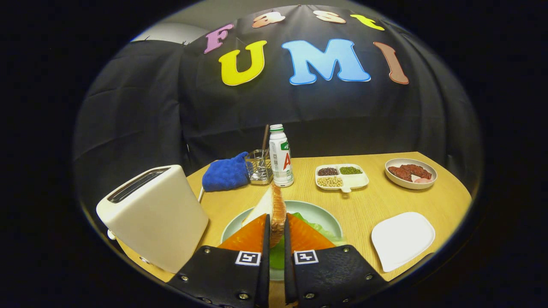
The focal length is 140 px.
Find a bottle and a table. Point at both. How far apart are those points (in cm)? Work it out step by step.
Bottle: at (281, 156), depth ~ 38.7 cm
Table: at (385, 201), depth ~ 25.2 cm
Offset in the image plane ~ 28.4 cm
Depth offset = 38.7 - 25.2 = 13.5 cm
Total distance = sqrt(offset in the image plane**2 + depth offset**2) = sqrt(28.4**2 + 13.5**2) = 31.4 cm
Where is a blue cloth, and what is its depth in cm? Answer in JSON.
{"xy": [225, 174], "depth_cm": 41.0}
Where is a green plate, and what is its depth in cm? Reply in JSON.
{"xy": [319, 213], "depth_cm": 24.6}
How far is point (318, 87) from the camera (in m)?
0.51
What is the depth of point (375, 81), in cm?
40.5
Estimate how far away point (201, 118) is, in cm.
73.9
